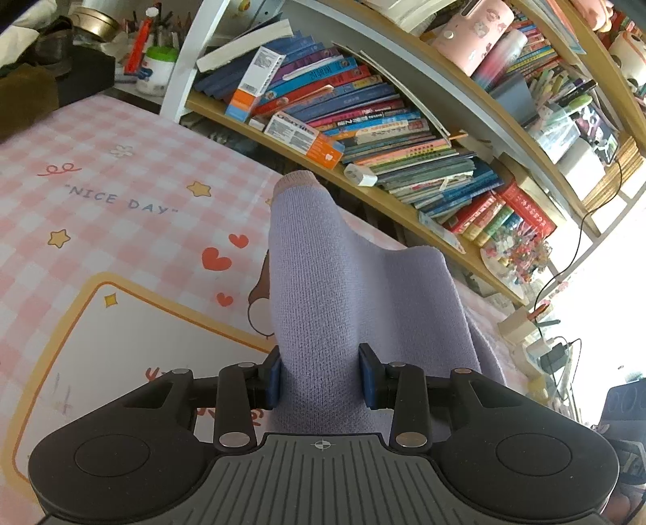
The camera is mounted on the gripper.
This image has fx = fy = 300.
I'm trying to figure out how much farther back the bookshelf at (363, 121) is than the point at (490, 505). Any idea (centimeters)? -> 46.4
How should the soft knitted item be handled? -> Grip it gently and lift it slowly so the knit does not snag or stretch.
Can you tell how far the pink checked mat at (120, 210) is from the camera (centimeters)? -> 27.3
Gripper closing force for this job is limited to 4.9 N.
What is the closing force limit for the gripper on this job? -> The closing force limit is 4.9 N.
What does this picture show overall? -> A black two-fingered gripper is at a piece of lavender knit fabric above a pink checked surface, with a shelf of books and assorted items behind it.
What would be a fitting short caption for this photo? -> Gripper with lavender knit cloth
